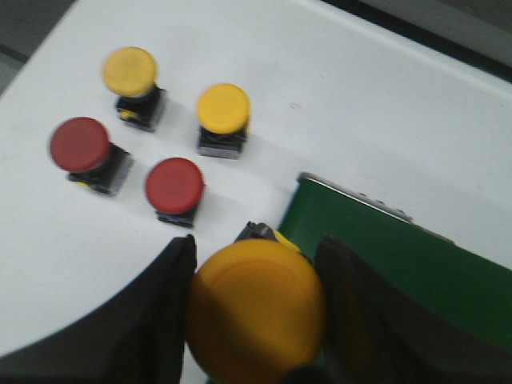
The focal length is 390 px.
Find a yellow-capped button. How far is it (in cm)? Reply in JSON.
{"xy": [130, 67], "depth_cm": 27.5}
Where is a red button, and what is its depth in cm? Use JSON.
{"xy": [78, 144], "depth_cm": 25.7}
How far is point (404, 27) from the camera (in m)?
0.390
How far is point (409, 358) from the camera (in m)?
0.069
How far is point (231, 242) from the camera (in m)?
0.322
